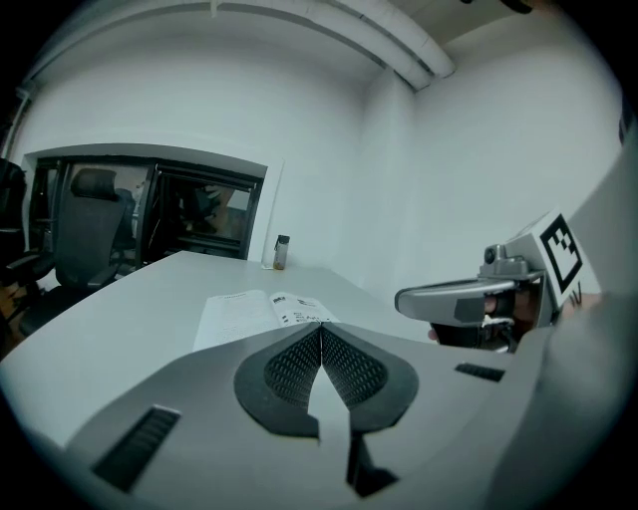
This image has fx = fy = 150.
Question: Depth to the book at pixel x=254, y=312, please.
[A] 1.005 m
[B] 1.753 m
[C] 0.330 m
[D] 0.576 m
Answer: C

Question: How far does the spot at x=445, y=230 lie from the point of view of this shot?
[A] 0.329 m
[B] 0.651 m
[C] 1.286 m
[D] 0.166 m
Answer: B

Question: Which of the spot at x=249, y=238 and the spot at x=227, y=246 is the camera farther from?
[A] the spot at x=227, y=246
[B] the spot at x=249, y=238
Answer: A

